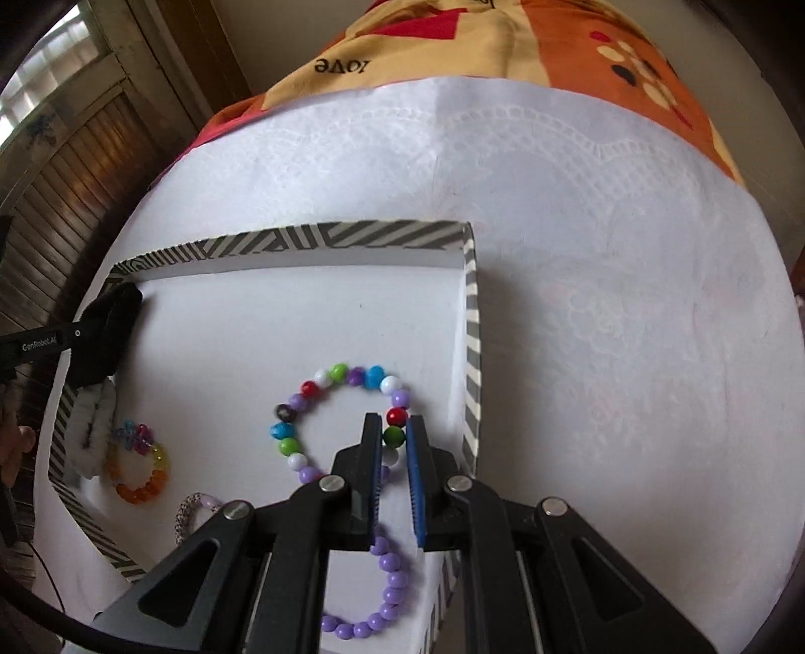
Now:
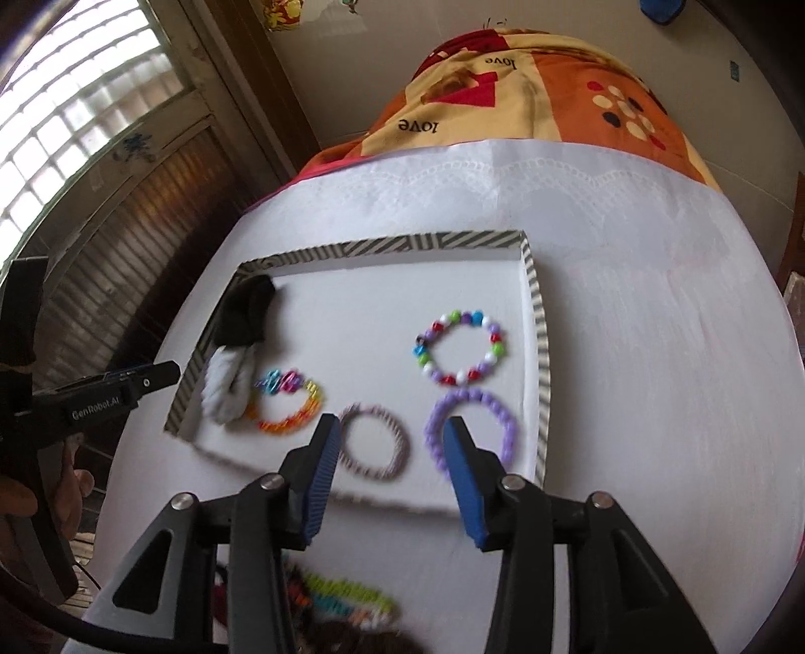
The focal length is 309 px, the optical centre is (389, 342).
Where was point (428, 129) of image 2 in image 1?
[355, 69]
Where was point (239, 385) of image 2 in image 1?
[94, 435]
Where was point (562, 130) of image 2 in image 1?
[552, 74]
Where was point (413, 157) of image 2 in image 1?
[324, 105]
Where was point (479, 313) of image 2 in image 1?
[379, 369]
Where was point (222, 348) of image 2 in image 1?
[83, 387]
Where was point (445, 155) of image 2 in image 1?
[367, 101]
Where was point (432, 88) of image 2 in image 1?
[376, 23]
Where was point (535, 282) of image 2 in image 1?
[476, 335]
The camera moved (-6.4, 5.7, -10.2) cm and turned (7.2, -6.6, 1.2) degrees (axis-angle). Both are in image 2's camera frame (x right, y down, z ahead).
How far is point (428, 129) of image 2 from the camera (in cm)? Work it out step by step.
Match in image 1: (355, 69)
Lens distortion: too large to triangulate
Estimated depth ≈ 33.8 cm
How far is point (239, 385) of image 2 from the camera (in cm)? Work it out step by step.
Match in image 1: (94, 435)
Lens distortion: too large to triangulate
Estimated depth ≈ 25.9 cm
